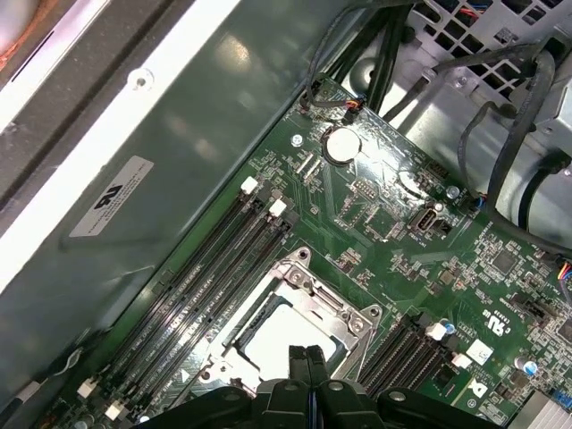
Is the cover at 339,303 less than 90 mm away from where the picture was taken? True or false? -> false
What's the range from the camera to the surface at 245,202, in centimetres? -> 21.1 cm
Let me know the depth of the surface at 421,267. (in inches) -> 8.5 in
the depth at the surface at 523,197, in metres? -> 0.223 m
